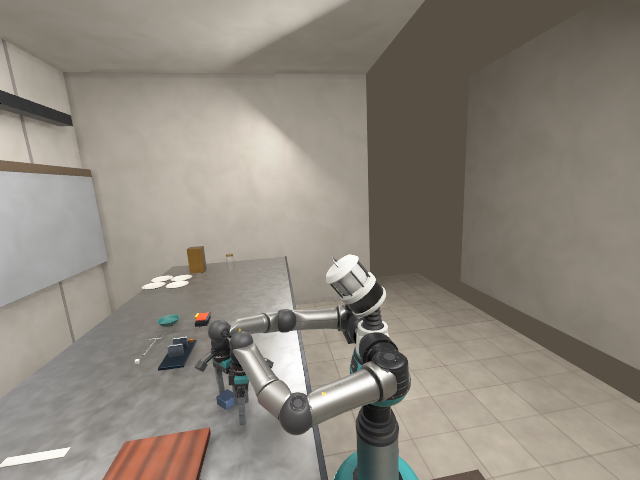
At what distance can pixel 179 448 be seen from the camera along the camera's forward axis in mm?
763

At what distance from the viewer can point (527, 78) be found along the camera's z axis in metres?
2.970

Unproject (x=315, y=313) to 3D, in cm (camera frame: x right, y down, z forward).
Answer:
(-1.8, 28.9, 111.5)

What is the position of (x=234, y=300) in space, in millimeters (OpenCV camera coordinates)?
(-553, 391, 1835)

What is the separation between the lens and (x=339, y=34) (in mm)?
2501

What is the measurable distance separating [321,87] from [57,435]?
358.0 centimetres

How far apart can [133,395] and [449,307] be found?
3.364 m

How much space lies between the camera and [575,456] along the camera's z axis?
1575 millimetres

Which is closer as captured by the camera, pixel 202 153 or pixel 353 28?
pixel 353 28

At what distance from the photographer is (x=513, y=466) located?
153.8 cm

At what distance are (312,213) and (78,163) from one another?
2.631 meters

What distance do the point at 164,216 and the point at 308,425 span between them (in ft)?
10.895

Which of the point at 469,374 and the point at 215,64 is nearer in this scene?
the point at 469,374

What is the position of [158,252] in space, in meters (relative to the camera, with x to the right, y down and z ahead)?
(-1.944, 0.150, 3.416)

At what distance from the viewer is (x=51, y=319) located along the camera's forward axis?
8.384 ft

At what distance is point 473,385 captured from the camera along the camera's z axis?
2.155m

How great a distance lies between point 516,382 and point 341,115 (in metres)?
3.170

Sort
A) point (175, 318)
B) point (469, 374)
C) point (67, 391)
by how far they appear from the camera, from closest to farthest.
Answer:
point (67, 391) < point (175, 318) < point (469, 374)

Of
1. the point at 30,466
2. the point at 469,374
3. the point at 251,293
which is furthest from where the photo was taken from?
the point at 469,374

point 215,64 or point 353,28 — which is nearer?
point 353,28

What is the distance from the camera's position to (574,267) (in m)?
2.651

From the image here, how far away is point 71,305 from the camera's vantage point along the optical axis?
281.0cm

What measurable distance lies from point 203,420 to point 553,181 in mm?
3456
